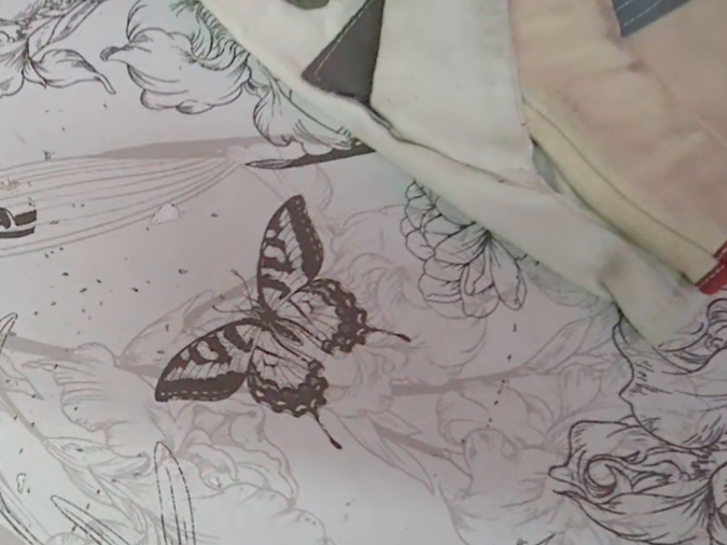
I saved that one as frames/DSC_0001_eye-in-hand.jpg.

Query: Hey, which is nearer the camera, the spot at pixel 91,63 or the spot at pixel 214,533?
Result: spot at pixel 214,533
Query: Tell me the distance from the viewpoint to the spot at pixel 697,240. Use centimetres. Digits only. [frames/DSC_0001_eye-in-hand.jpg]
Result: 30.4
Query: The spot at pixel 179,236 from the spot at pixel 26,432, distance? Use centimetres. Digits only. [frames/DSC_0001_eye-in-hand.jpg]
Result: 9.1
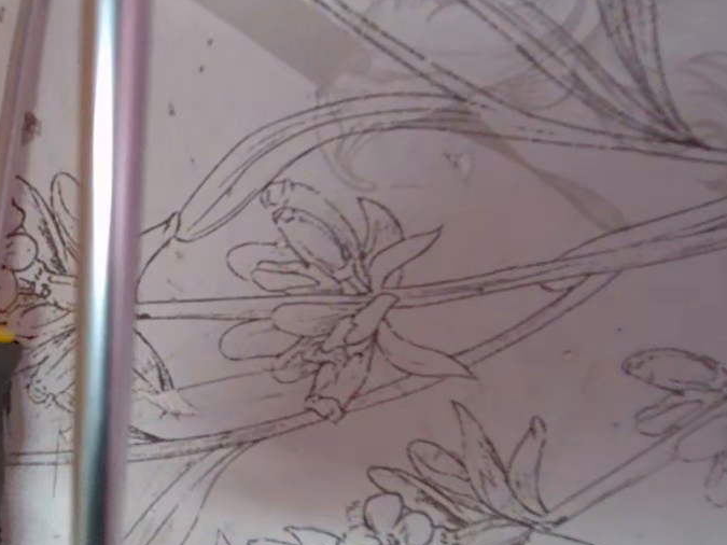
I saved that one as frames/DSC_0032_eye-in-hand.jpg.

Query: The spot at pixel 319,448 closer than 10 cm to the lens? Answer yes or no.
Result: no
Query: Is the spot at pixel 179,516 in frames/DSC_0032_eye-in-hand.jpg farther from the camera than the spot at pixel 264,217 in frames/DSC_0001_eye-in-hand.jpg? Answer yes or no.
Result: no
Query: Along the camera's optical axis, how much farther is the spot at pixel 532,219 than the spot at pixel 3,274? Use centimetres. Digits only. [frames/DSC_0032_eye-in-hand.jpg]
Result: 2.6
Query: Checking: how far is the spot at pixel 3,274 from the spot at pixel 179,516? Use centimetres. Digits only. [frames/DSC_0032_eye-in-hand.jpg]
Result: 6.1
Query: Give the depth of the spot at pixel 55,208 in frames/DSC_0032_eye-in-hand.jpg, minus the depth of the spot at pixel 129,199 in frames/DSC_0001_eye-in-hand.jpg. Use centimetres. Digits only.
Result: -13.3
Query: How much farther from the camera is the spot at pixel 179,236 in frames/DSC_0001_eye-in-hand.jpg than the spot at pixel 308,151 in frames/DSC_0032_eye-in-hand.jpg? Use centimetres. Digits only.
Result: 12.2
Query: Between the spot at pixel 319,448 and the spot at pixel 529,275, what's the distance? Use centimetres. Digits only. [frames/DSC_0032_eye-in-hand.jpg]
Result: 5.1
